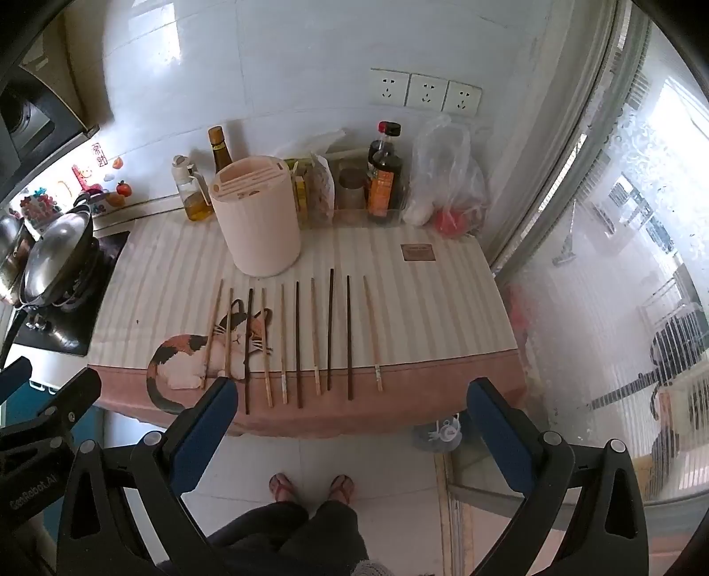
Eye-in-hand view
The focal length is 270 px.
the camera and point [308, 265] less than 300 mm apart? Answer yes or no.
no
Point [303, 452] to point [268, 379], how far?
78.4 cm
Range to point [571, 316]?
45.8 cm
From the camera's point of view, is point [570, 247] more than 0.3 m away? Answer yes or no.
yes
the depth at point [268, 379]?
43.5 cm
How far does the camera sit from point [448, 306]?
53.3 cm
